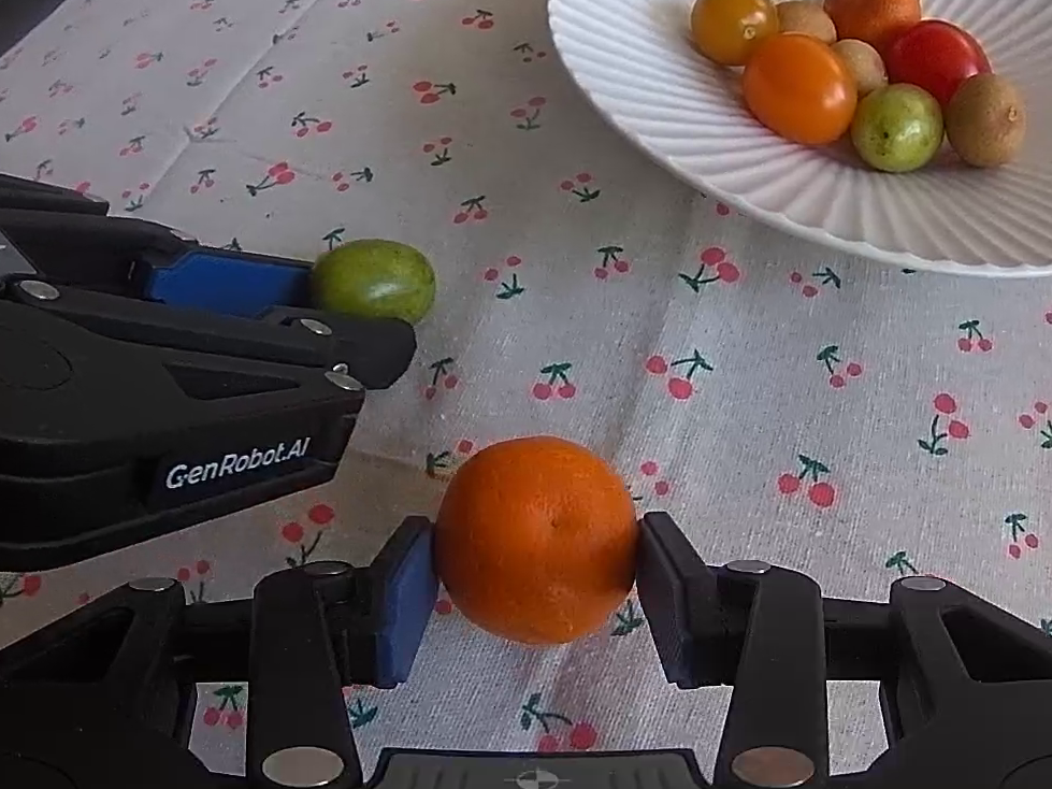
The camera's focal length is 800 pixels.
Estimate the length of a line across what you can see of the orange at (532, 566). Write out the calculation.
Real size ≈ 3.6 cm
Opposite edges: (526, 644), (544, 437)
Size in the image = √((544 − 526)² + (644 − 437)²) = 208 px
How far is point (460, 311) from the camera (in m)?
0.223
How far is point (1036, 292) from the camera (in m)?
0.210
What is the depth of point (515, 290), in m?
0.225
